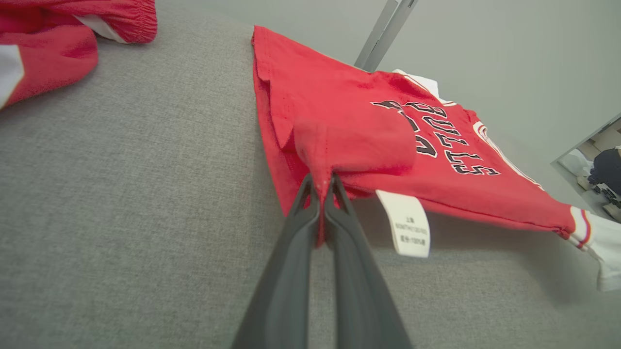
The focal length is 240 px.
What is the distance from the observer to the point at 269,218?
0.157 meters

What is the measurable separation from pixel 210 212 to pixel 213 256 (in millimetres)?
27

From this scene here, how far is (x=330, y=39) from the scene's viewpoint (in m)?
0.672

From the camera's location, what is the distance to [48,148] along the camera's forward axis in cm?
13.0

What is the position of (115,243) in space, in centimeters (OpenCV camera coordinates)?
(-10.0, 4.0, 11.8)

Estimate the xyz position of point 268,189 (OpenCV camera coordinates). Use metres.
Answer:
(-0.030, 0.016, 0.169)

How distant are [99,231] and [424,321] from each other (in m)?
0.207

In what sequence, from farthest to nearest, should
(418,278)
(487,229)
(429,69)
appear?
(429,69) → (487,229) → (418,278)

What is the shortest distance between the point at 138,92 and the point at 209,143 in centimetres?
7.1

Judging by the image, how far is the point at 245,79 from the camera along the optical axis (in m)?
0.239

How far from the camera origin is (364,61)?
723mm

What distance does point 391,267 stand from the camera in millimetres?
170

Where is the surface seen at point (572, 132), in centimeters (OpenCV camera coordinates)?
(113.4, -14.7, 96.3)

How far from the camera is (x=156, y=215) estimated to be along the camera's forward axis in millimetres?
132

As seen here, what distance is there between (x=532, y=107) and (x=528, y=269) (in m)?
0.953

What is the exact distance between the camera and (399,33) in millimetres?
670

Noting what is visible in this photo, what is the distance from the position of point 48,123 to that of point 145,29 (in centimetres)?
11.6

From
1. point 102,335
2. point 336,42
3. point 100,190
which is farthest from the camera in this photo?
point 336,42

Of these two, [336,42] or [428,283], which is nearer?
[428,283]

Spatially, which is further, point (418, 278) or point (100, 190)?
point (418, 278)

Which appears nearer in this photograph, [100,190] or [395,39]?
[100,190]

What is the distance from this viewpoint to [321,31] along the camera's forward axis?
656 mm

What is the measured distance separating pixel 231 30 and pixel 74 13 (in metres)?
0.175
